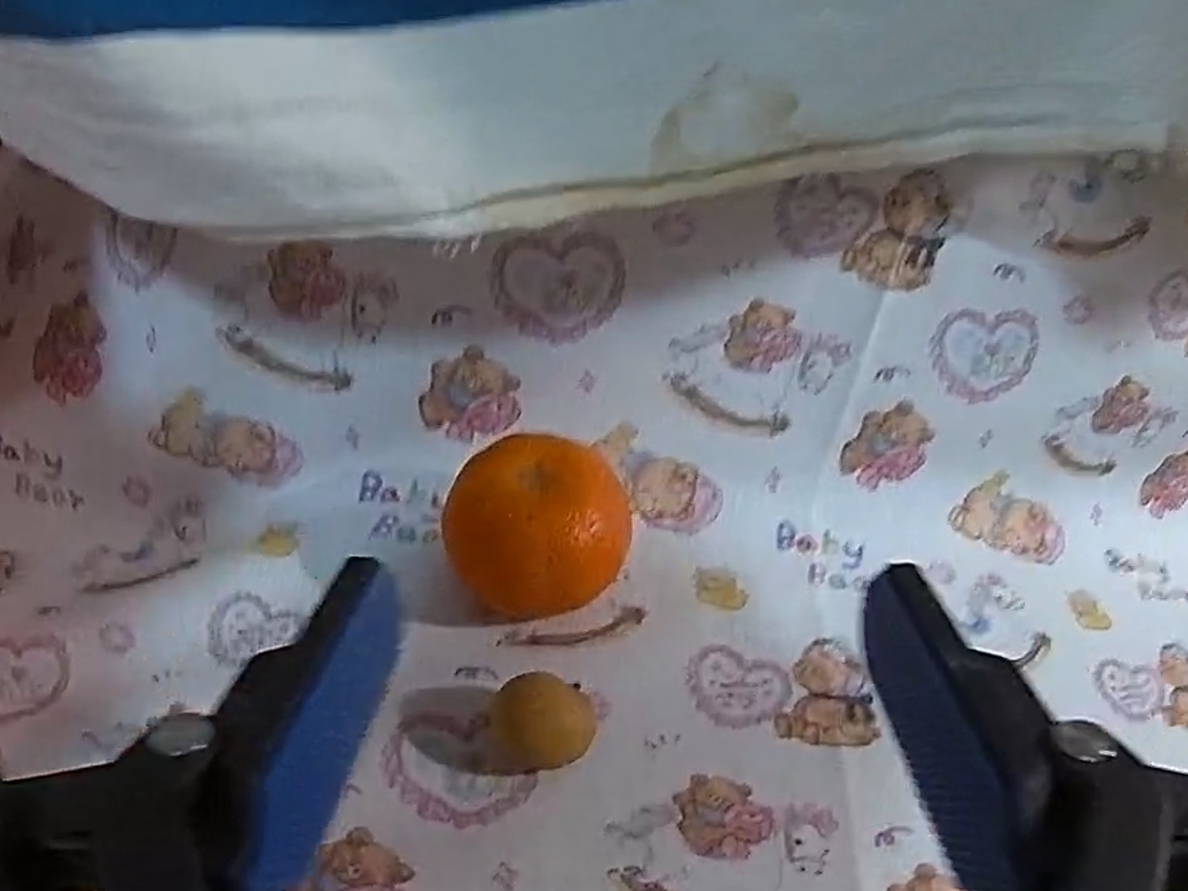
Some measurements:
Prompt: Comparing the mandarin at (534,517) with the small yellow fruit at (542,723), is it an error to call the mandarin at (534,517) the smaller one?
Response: yes

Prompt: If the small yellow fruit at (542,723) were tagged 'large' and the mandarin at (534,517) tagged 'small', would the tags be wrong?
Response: yes

